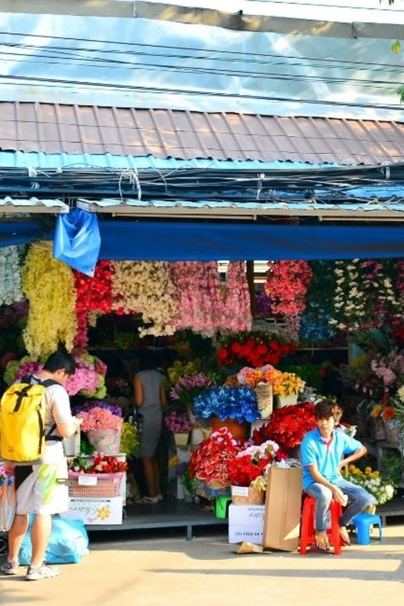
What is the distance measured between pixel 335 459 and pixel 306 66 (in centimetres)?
628

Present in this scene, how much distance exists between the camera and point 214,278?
9719mm

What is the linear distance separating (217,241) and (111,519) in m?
2.81

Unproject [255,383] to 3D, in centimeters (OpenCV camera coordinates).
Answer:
(57, 85, 1016)

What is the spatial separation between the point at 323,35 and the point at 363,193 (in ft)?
6.83

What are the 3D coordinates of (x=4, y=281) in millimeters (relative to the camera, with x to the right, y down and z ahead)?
(-1842, -200, 9016)

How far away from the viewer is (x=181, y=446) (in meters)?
11.0

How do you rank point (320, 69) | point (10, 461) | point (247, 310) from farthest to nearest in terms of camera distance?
point (320, 69) > point (247, 310) > point (10, 461)

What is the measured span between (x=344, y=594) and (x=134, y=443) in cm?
366

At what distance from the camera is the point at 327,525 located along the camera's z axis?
864 cm

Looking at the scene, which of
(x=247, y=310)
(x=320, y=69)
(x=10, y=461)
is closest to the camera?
(x=10, y=461)

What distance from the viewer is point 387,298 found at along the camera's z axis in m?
10.0

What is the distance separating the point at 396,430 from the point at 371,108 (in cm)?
503

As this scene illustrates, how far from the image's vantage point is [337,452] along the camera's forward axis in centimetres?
880

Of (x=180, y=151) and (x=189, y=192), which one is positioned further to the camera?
(x=180, y=151)

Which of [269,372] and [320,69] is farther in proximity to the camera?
[320,69]

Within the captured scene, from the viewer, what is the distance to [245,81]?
12.8m

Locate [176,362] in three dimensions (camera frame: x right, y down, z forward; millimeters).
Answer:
(-293, 687, 11078)

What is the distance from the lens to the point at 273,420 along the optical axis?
9.75m

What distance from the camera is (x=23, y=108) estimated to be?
11.8m

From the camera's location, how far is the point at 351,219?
9.34 metres

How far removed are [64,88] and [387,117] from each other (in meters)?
4.40

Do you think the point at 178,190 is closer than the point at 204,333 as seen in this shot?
Yes
